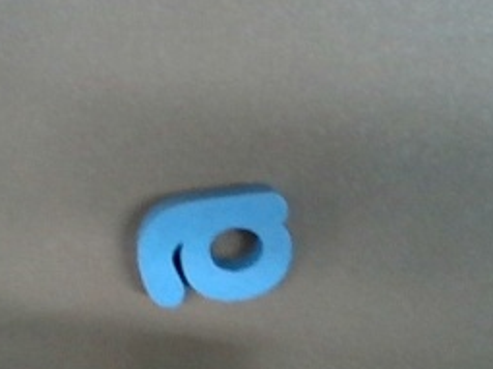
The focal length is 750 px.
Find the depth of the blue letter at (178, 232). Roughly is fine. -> 6 inches.
